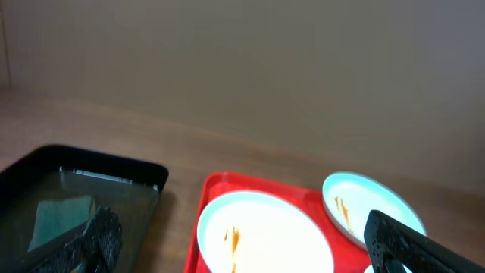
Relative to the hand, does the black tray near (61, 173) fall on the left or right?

Left.

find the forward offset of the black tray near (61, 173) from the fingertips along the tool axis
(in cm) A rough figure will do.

23 cm.

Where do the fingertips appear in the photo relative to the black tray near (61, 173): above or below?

Below.

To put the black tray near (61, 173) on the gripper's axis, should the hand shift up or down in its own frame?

Down.

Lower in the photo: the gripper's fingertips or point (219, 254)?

Point (219, 254).

